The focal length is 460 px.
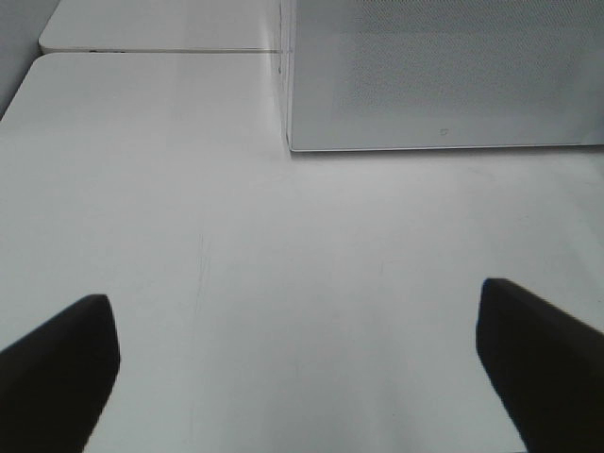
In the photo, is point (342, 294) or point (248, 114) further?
point (248, 114)

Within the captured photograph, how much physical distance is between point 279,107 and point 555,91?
1.037 feet

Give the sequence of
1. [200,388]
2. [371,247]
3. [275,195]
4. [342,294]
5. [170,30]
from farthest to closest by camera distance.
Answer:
1. [170,30]
2. [275,195]
3. [371,247]
4. [342,294]
5. [200,388]

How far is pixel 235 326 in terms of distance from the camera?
0.397 meters

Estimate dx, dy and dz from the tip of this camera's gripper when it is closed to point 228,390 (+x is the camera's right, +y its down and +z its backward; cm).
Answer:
(-5.5, 11.0, -24.0)

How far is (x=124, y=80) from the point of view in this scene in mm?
639

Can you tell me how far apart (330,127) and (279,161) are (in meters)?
0.074

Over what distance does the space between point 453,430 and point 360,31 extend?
13.34 inches

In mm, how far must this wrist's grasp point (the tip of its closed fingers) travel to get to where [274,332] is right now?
283

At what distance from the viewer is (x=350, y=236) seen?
46.5 cm

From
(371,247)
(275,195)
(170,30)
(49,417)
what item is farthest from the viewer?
(170,30)

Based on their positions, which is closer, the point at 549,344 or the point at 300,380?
the point at 549,344

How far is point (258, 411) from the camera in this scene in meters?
0.350

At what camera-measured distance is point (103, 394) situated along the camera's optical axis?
11.3 cm

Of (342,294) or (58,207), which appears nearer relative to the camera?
(342,294)

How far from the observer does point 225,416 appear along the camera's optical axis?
0.347 m

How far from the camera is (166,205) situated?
0.488m

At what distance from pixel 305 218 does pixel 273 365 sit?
15.9 cm

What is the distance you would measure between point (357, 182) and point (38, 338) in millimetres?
440

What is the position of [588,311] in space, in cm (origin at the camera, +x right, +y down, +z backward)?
(25.4, 9.3, -41.4)

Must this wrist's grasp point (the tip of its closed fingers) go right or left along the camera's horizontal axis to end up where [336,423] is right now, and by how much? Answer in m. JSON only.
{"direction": "right", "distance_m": 0.027}

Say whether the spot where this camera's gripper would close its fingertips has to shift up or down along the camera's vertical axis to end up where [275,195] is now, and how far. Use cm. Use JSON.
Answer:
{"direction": "up", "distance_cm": 4.3}

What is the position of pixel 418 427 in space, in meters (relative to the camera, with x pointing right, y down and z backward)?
(0.087, 0.163, -0.345)

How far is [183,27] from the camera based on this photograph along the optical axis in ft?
2.425

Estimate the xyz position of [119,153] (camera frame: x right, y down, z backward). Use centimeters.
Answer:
(-20.9, -6.1, -54.0)

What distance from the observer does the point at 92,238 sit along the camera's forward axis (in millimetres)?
456

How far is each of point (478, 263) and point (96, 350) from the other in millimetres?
401
